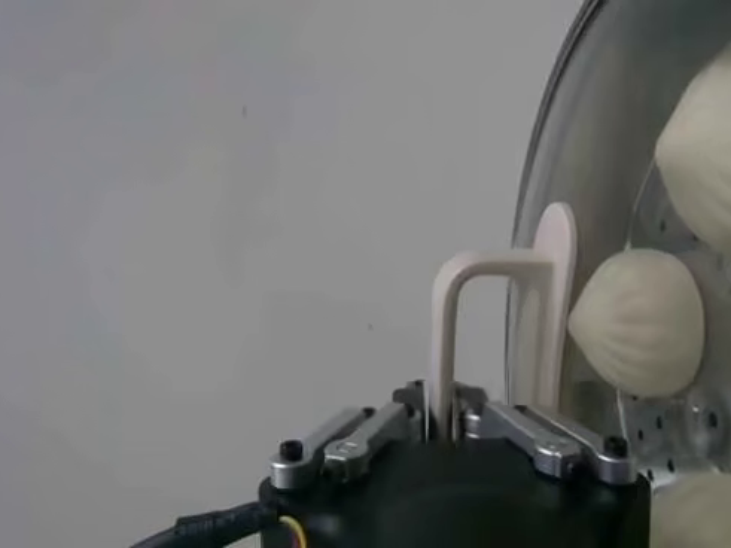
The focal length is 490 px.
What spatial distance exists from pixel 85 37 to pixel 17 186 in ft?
0.54

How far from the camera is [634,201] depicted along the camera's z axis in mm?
267

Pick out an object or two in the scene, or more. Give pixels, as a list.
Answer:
- lid handle [444,322]

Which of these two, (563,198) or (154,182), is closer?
(563,198)

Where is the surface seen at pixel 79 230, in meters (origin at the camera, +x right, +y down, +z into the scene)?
(-0.290, -0.045, 0.526)

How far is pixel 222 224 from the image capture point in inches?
20.16

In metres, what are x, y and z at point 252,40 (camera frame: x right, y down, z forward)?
(-0.106, -0.222, 0.478)

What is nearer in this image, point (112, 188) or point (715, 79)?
point (715, 79)

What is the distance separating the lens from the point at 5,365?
554 millimetres

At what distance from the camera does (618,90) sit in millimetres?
226

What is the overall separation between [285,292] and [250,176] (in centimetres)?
12.5

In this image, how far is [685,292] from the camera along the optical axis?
8.54 inches

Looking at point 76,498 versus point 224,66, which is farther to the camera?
point 76,498

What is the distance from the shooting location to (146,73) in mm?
490

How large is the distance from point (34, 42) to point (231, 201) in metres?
0.23

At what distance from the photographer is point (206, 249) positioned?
518 mm

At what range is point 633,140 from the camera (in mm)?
243

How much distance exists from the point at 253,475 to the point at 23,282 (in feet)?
1.05
